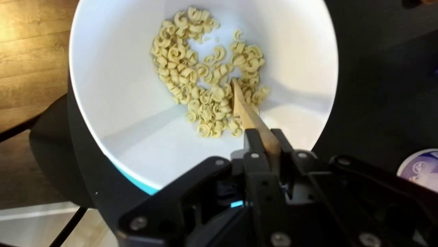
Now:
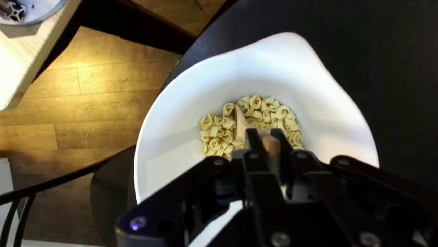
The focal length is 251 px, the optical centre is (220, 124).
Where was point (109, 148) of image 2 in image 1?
[43, 103]
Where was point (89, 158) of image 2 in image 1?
[23, 117]
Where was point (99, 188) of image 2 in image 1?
[40, 144]
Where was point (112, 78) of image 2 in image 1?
[22, 19]
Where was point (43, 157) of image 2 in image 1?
out of view
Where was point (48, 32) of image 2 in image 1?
out of view
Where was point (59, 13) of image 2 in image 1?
out of view
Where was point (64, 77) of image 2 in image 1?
out of view
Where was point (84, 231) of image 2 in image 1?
[40, 193]
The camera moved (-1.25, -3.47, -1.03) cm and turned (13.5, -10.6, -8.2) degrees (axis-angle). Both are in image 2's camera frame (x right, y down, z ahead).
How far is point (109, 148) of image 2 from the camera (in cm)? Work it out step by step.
In image 1: (43, 103)
Lens distortion: small
Corrected for the turn = (43, 103) rotated by (-13.5, 10.6, 8.2) degrees = (106, 142)
Shift in y = 142 − 148 = -6 px, too small to triangulate
Estimated depth ≈ 148.8 cm
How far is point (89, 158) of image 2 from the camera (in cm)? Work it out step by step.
In image 1: (23, 117)
Lens distortion: small
Corrected for the turn = (23, 117) rotated by (-13.5, 10.6, 8.2) degrees = (87, 152)
Shift in y = 152 − 158 = -6 px, too small to triangulate
Estimated depth ≈ 152.8 cm
